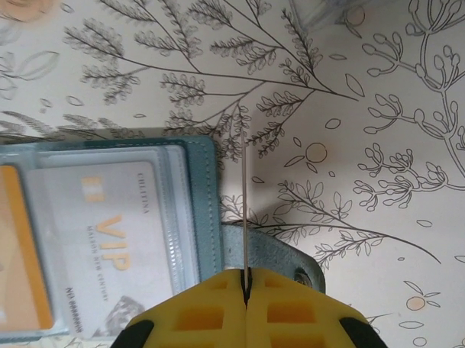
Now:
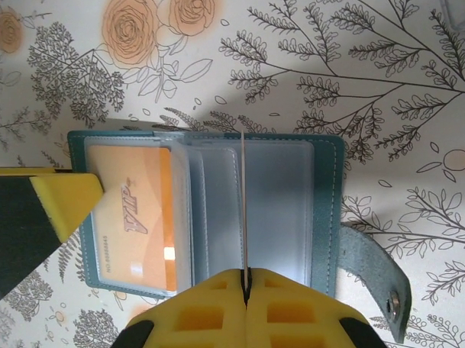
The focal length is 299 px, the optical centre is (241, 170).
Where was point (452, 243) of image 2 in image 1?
[319, 228]
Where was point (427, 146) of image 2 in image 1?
[291, 141]
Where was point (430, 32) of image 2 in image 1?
[283, 31]
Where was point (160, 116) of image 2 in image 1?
out of view
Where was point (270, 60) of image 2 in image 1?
[128, 55]
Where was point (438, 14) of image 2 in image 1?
[288, 13]
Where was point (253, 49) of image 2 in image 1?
[107, 42]
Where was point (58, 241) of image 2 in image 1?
out of view
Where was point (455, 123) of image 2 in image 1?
[312, 118]
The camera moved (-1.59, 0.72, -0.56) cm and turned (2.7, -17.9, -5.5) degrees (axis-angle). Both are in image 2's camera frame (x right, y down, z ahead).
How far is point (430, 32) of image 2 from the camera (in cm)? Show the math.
Match in image 1: (283, 31)
Lens distortion: small
Corrected for the turn = (283, 31) rotated by (-2.7, 17.9, 5.5) degrees = (398, 44)
Parallax in x = 398 - 430 = -32 px
Pixels from centre = 398 - 241 = 157 px
Depth = (focal length × move right - pixels from centre × move ahead) / parallax = (299 × (-1.59) - 157 × (-0.56)) / (-32) = (-475.41 - (-87.92)) / (-32) = -387.49 / (-32) = 12.1 cm
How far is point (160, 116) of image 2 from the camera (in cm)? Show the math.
Match in image 1: out of view, so can't triangulate
Depth ≈ 16.8 cm
